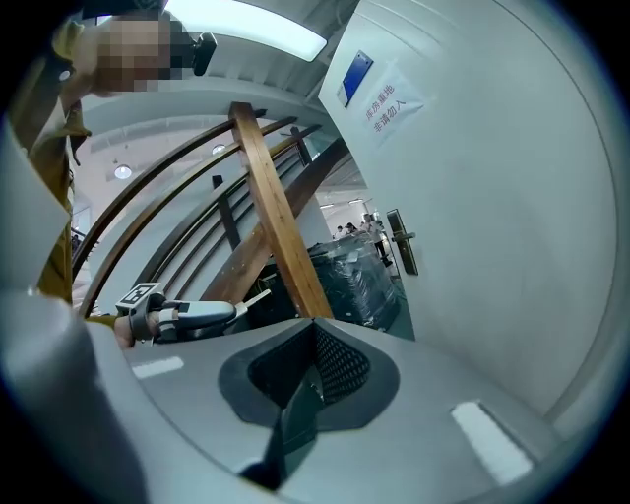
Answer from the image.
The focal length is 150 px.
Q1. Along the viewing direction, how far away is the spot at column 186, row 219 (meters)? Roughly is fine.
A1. 0.55 meters.

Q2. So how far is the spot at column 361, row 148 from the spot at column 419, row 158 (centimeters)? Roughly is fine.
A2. 32 centimeters.

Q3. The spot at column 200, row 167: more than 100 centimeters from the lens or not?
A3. No.

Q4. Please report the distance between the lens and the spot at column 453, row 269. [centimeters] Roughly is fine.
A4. 44 centimeters.

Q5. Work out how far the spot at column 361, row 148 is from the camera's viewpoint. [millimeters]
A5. 630 millimeters.

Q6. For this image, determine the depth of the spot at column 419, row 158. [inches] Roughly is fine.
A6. 16 inches.

